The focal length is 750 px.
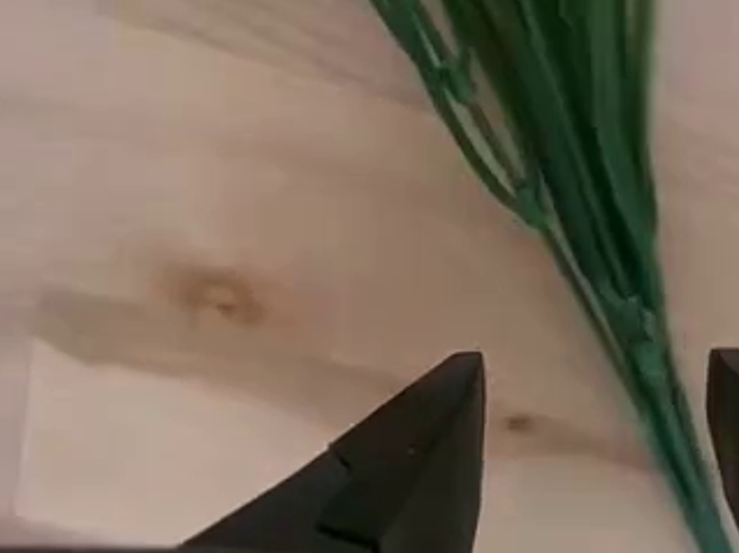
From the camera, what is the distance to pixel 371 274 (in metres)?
0.135

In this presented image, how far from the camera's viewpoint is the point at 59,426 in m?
0.157

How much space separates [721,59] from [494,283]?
0.053m

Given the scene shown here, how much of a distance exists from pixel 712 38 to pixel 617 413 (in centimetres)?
6.8

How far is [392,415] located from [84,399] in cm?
9.0

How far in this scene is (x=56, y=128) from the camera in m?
0.139

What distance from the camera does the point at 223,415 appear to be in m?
0.149

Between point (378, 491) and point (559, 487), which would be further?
point (559, 487)

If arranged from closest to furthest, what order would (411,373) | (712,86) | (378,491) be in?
1. (378,491)
2. (712,86)
3. (411,373)

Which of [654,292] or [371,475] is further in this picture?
[654,292]

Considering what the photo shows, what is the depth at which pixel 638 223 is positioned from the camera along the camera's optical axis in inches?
4.69

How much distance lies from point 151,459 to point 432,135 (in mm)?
83

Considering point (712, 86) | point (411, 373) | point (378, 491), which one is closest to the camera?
point (378, 491)

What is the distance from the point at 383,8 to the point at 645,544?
109 millimetres

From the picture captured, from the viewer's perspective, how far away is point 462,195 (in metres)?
0.127

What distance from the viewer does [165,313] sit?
14.5cm

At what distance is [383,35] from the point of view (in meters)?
0.123

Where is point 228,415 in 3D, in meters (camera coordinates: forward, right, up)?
(0.149, -0.025, -0.026)

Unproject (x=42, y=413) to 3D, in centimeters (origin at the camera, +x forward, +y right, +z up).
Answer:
(15.6, -6.0, -2.6)

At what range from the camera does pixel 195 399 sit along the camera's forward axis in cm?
14.9

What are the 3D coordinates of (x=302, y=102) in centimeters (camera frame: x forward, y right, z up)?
(12.9, -1.1, 2.9)

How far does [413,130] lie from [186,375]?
63 mm

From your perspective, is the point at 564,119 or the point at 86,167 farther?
the point at 86,167
